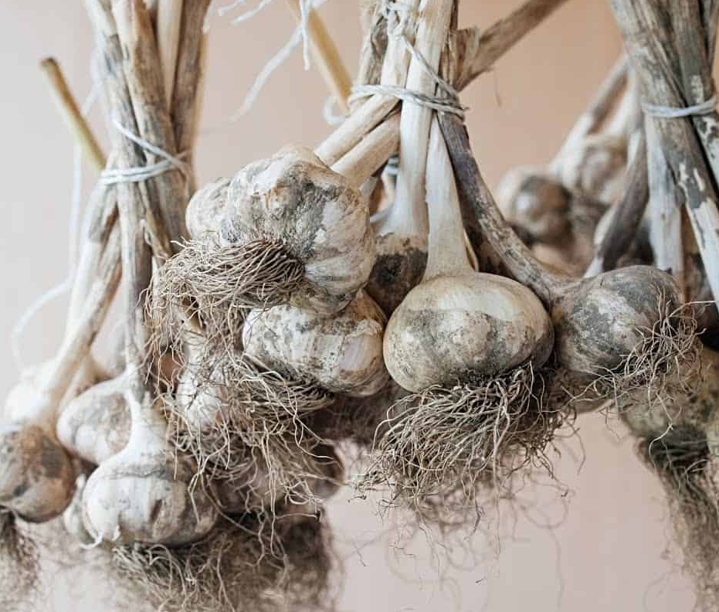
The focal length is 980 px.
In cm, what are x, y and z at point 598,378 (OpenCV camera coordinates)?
(11, 3, 46)

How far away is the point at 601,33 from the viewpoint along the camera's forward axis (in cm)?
118

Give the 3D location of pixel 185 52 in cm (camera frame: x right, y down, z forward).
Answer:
(-10, -15, 58)

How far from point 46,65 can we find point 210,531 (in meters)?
0.33

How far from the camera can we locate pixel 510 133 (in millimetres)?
1158

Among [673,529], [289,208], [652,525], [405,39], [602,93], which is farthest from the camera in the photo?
[652,525]

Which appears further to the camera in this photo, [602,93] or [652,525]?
[652,525]

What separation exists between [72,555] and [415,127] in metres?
0.36

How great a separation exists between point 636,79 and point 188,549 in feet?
1.26

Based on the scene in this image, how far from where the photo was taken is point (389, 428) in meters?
0.51

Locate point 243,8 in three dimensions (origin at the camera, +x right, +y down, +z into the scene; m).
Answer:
(-0.13, -0.34, 1.12)

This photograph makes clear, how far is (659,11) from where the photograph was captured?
0.55 meters

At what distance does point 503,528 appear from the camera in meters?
1.02

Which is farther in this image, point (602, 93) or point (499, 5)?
point (499, 5)

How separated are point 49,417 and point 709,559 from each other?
43 cm

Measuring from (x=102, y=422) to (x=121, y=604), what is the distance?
5.2 inches

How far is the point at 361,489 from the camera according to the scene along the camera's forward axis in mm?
473

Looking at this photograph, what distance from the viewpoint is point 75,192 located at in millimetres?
696

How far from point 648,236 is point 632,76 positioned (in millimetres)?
169

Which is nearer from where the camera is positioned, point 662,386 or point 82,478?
point 662,386

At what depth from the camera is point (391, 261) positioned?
483 millimetres

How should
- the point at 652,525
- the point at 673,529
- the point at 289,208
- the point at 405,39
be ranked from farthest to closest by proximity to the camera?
the point at 652,525, the point at 673,529, the point at 405,39, the point at 289,208

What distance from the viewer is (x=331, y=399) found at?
0.48 meters
